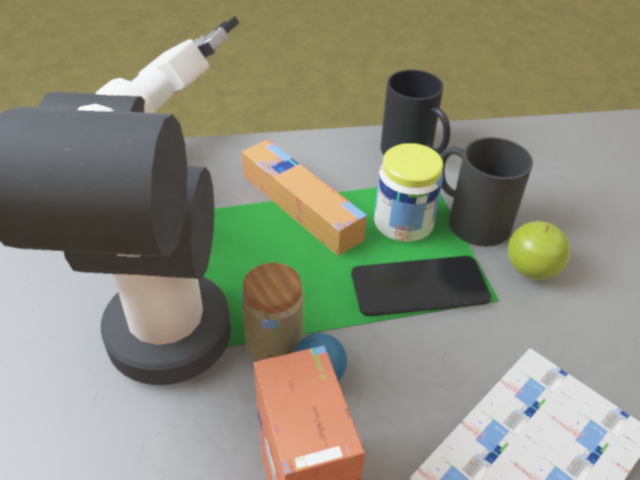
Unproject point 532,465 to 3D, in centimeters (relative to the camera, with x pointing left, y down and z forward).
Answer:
(-19.8, 21.1, 60.7)

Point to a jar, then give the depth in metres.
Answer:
(272, 310), 0.622 metres

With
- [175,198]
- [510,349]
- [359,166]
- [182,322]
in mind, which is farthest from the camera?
[359,166]

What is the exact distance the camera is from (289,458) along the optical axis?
1.487 feet

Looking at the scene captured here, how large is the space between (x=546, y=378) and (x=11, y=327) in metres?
0.581

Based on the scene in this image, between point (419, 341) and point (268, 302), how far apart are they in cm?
19.6

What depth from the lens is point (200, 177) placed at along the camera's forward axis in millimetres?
570

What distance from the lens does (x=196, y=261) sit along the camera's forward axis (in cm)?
57.1

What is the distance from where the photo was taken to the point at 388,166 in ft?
2.523

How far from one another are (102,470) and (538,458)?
0.409m

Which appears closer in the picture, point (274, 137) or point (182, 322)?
point (182, 322)

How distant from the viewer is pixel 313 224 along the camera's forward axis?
819 mm

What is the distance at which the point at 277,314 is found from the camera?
2.064 feet

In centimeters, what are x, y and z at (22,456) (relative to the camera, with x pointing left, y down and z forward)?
(28.1, 20.4, 61.4)

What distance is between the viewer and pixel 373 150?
966 mm

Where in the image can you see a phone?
[419,285]

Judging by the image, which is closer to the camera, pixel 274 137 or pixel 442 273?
pixel 442 273

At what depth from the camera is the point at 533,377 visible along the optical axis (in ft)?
2.217

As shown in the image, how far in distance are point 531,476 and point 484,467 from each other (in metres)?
0.043
